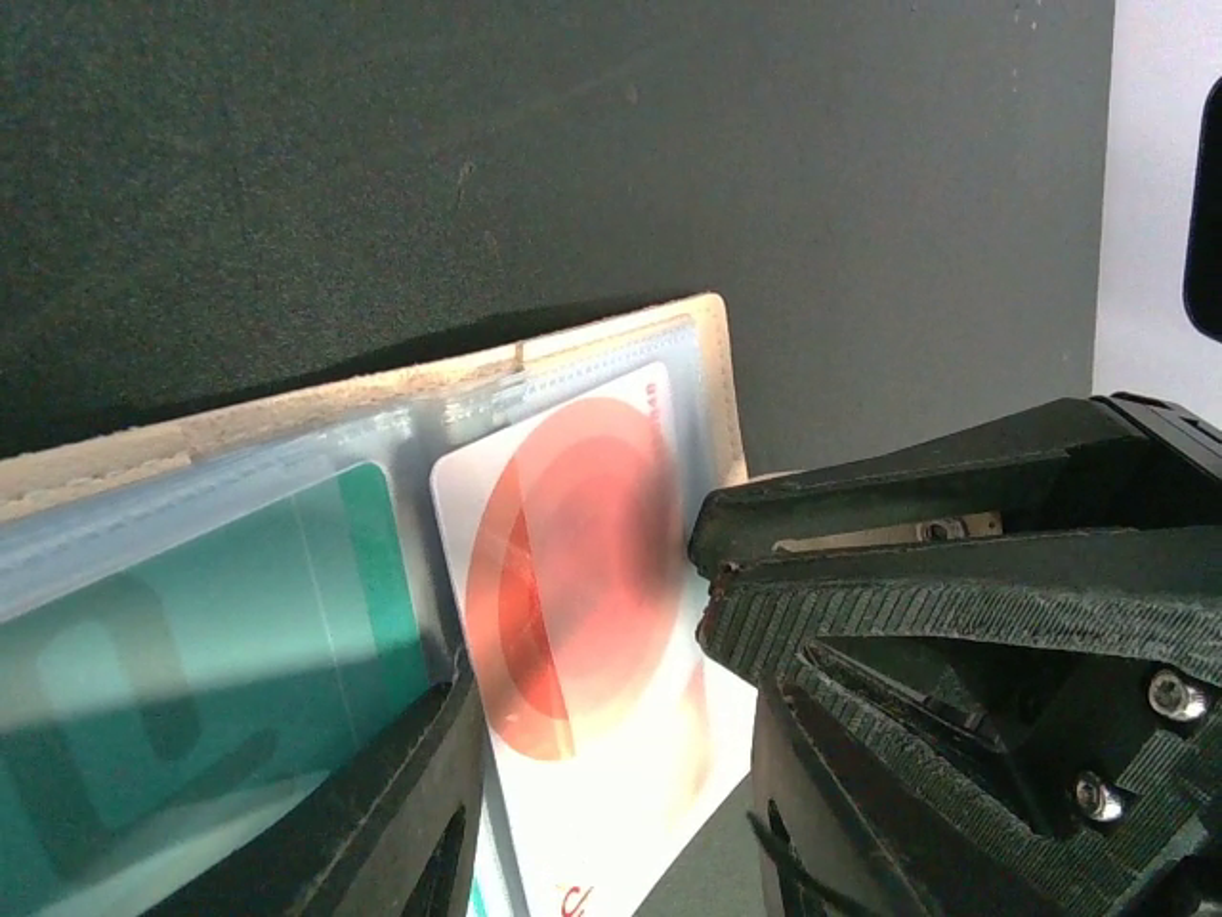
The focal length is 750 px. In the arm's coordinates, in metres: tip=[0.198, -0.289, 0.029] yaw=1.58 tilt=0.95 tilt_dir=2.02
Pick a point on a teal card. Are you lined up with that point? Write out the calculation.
Teal card: at (188, 692)
Spot straight below the gripper: (531, 692)
Offset right in the image: about -0.044 m
Offset up in the image: about 0.013 m
Image right, in the arm's axes = (cos(yaw), sin(yaw)) = (cos(1.58), sin(1.58)) = (-0.009, 1.000)
Image up, in the arm's axes = (-sin(yaw), cos(yaw)) = (-1.000, -0.009)
Move = offset right * image right + offset up * image up = -0.044 * (-0.009, 1.000) + 0.013 * (-1.000, -0.009) = (-0.013, -0.044) m
Target = tip + move = (0.198, -0.289) + (-0.013, -0.044) = (0.185, -0.333) m
Length of the move = sqrt((-0.013)^2 + (-0.044)^2) = 0.046 m
Lined up (within 0.02 m)? 0.046 >= 0.02, so no
